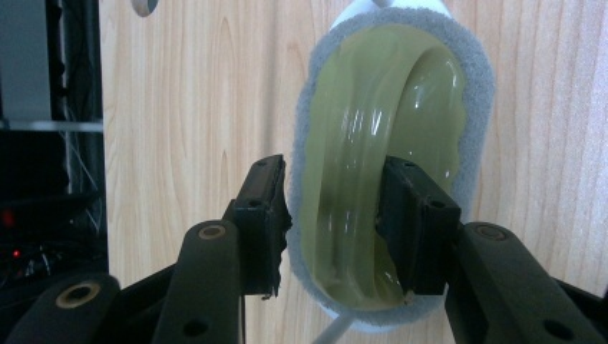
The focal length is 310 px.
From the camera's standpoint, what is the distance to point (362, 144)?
95 millimetres

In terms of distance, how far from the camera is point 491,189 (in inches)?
5.67

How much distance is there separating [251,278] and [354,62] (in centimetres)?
7.1

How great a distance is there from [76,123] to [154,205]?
43.03 inches

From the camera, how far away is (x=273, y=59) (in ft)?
0.67

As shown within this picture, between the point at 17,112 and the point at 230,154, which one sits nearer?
the point at 230,154

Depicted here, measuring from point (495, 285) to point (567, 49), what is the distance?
0.399 feet

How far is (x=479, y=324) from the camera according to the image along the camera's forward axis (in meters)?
0.06

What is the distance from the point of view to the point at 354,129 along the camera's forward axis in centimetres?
9.6

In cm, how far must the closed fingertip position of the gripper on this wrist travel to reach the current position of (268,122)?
11.1

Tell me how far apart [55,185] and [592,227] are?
5.273 ft

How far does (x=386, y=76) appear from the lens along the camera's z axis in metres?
0.10

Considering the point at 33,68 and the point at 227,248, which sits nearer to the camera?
the point at 227,248

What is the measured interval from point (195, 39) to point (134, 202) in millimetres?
178

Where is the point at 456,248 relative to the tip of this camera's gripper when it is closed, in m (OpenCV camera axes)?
(0.025, 0.011, -0.041)

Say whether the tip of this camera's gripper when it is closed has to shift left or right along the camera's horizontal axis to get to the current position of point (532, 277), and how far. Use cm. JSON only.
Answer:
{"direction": "right", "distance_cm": 3.2}

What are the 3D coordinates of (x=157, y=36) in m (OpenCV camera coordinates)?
(-0.127, -0.118, 0.269)

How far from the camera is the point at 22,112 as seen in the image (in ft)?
3.41

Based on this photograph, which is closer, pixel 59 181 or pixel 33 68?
pixel 33 68

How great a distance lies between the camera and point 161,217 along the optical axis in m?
0.29

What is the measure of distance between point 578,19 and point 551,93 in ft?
0.09

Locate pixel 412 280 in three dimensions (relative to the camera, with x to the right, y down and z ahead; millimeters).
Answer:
(28, 28, 79)

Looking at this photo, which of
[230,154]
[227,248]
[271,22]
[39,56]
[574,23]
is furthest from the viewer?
[39,56]

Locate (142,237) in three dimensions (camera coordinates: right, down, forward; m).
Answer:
(-0.162, 0.067, 0.313)

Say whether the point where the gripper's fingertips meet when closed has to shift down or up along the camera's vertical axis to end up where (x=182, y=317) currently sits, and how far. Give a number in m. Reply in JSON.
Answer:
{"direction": "down", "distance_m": 0.017}

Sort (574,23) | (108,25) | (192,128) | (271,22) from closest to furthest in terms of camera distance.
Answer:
1. (574,23)
2. (271,22)
3. (192,128)
4. (108,25)

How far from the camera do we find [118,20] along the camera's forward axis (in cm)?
30.1
